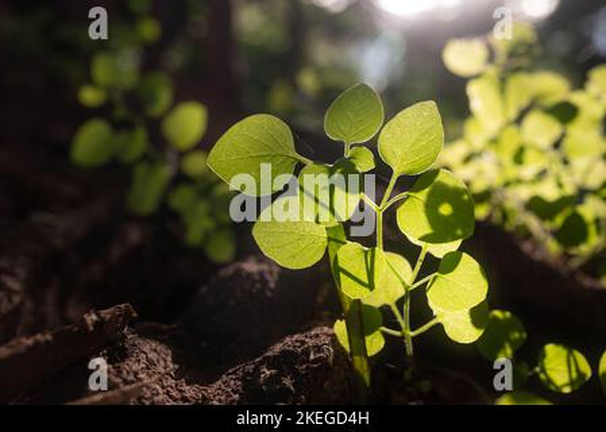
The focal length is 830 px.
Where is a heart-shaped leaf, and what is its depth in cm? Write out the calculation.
Pixel: (255, 155)
Opposite edges: (211, 168), (293, 143)
Span in pixels = √((293 - 211)² + (168 - 143)²) = 86 px
Actual span ≈ 2.2 cm
Distance = focal length × actual span / span in pixels = 830 × 2.2 / 86 = 21.2 cm
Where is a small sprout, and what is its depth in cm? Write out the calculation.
Pixel: (338, 204)
Opposite edges: (267, 115), (475, 339)
Span in pixels = √((475 - 267)² + (339 - 115)²) = 306 px
Actual span ≈ 7.9 cm
Distance = focal length × actual span / span in pixels = 830 × 7.9 / 306 = 21.4 cm
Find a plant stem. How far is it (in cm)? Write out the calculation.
Pixel: (408, 304)
Opposite edges: (409, 361), (424, 243)
Span in pixels = √((424 - 409)² + (361 - 243)²) = 119 px
Actual span ≈ 3.2 cm
Distance = focal length × actual span / span in pixels = 830 × 3.2 / 119 = 22.3 cm
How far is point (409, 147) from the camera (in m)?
0.211
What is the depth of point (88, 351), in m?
0.212
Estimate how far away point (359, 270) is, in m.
0.211
